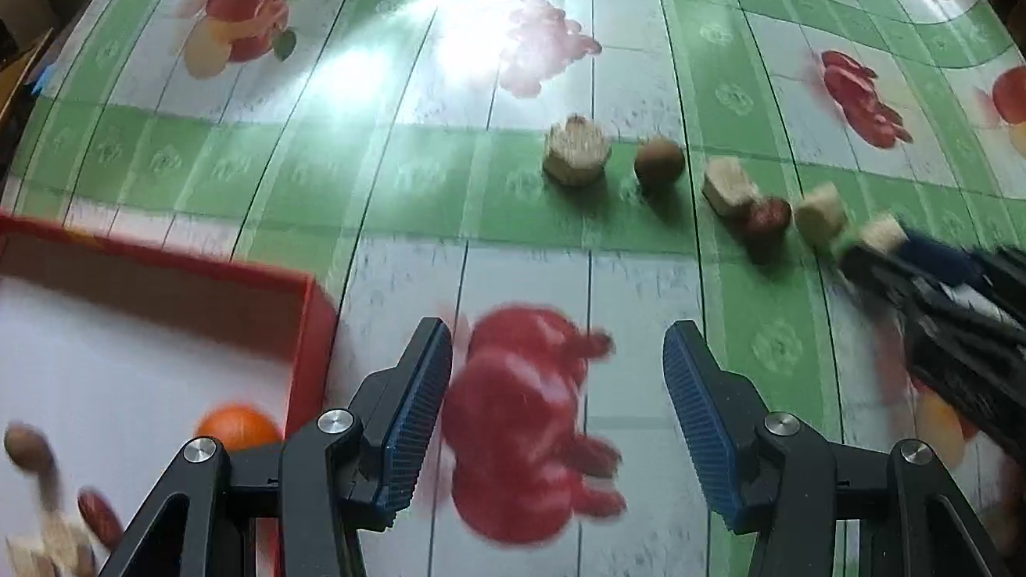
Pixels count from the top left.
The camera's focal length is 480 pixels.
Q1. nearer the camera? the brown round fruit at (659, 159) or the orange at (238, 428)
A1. The orange

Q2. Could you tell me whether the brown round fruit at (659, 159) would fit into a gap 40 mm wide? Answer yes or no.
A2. Yes

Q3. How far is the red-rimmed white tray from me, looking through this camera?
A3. 147 mm

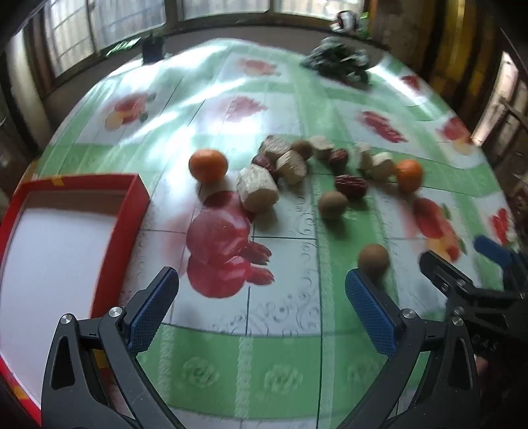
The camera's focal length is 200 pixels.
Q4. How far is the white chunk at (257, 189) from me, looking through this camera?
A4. 141 mm

